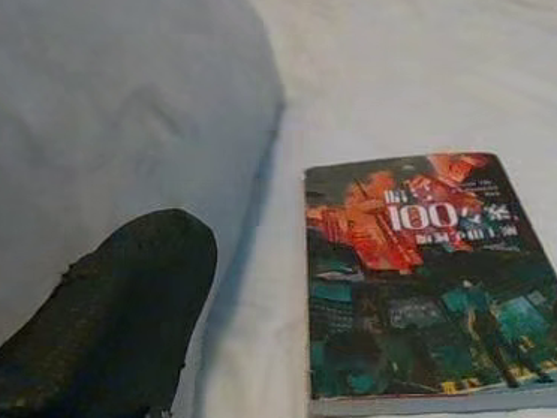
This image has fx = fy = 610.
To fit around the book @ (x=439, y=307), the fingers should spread 14 cm.
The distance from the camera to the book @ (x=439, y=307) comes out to 34 cm.
